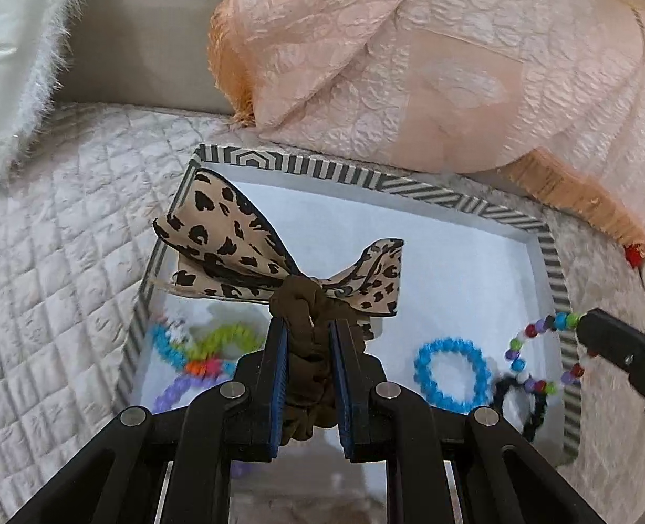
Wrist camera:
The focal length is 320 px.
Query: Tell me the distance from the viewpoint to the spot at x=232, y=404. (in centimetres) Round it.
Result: 7 centimetres
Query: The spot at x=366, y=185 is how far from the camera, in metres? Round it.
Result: 0.25 metres
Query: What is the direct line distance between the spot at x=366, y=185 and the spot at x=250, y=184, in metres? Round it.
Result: 0.09 metres
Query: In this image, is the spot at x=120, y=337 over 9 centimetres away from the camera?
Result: Yep
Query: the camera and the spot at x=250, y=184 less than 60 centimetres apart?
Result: Yep
